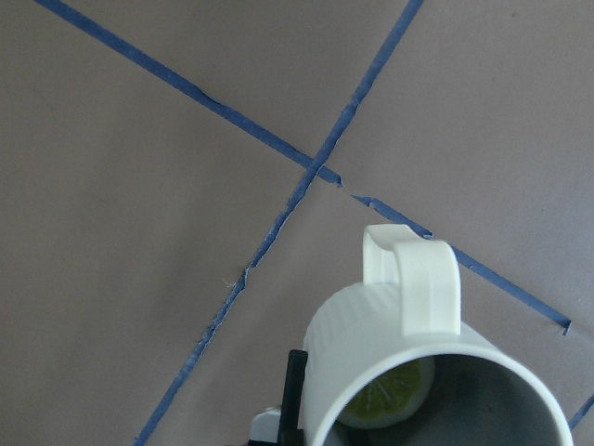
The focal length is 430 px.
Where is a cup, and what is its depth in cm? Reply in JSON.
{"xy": [396, 318], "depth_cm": 16.3}
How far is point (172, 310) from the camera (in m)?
0.38
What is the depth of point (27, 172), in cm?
34.0
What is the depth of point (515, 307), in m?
0.42
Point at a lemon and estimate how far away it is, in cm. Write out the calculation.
Position in the image: (393, 397)
Edge pixels: (346, 425), (434, 372)
Span in the image = √((434 − 346)² + (425 − 372)²) = 103 px
Actual span ≈ 4.8 cm
Depth = focal length × actual span / span in the image = 430 × 4.8 / 103 = 20.0 cm
